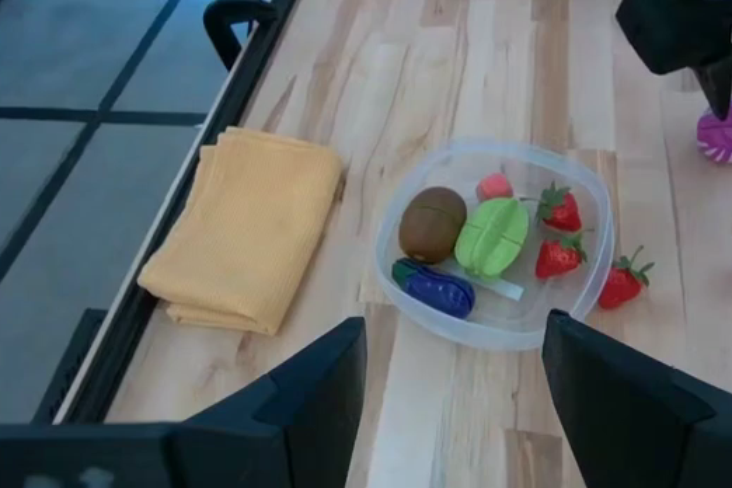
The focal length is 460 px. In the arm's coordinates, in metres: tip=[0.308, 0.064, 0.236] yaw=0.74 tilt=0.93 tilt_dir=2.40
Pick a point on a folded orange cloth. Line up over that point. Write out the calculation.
Folded orange cloth: pixel (244, 229)
Where the gripper would land: (472, 474)
Gap right in the picture ≈ -0.186 m
Gap up in the picture ≈ 0.198 m
Picture right, in the arm's axes = (cos(yaw), sin(yaw)) = (cos(0.74), sin(0.74)) = (0.738, 0.674)
Picture up, in the arm's axes = (-sin(yaw), cos(yaw)) = (-0.674, 0.738)
Move = gap right · picture right + gap up · picture up = -0.186 · (0.738, 0.674) + 0.198 · (-0.674, 0.738) = (-0.271, 0.021) m
Goal = tip + move = (0.308, 0.064) + (-0.271, 0.021) = (0.037, 0.085) m
Distance to move = √((-0.271)² + 0.021²) = 0.272 m
Lined up already (within 0.02 m)? 0.272 ≥ 0.02, so no
